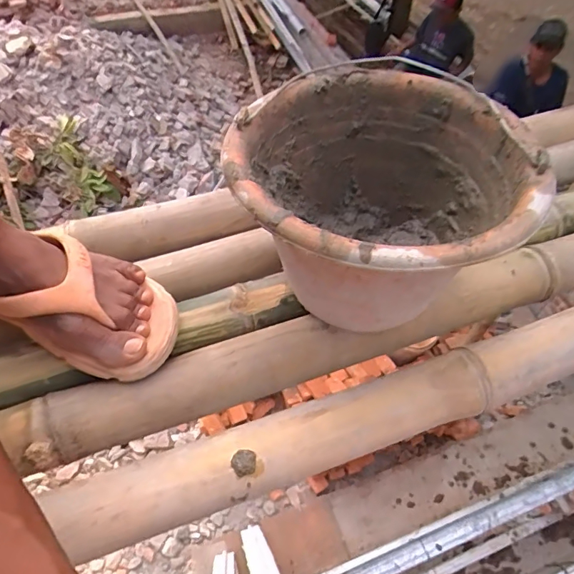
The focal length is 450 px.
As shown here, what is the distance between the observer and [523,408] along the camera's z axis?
2.573m

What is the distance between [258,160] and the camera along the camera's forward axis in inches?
15.46

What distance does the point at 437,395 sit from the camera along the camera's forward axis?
1.370 feet

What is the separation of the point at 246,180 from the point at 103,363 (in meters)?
0.209

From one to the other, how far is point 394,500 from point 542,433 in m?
0.926

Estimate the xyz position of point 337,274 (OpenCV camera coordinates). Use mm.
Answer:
(39, -10, 347)

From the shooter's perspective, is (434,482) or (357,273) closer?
(357,273)

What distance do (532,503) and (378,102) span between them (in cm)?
69.9

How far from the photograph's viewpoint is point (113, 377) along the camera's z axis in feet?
1.314

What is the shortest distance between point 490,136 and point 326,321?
22.2cm

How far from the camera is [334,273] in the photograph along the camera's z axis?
347 mm

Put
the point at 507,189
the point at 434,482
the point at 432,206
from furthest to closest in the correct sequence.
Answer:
the point at 434,482 → the point at 432,206 → the point at 507,189

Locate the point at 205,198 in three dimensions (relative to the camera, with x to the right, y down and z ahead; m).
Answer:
(-0.096, -0.103, 0.525)

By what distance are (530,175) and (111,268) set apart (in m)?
0.377

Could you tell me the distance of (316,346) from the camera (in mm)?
434

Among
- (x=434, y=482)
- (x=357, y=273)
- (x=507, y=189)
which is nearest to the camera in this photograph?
(x=357, y=273)

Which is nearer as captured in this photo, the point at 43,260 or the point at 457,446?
the point at 43,260

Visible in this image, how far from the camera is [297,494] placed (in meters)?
2.176

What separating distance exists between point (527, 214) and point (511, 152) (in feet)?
0.296

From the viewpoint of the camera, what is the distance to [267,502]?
2.156 meters

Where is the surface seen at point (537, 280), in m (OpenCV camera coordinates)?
(0.272, -0.007, 0.488)

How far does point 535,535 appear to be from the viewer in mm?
1430

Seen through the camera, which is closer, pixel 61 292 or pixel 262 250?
pixel 61 292
